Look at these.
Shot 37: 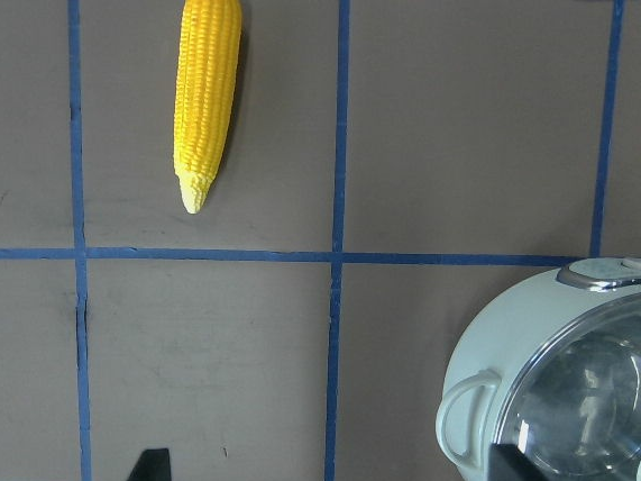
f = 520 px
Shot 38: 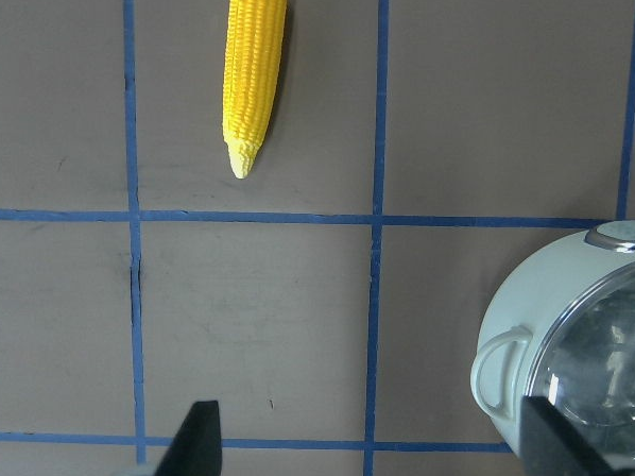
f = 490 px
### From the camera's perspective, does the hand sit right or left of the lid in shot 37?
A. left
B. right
A.

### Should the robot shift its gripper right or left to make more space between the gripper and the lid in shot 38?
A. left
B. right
A.

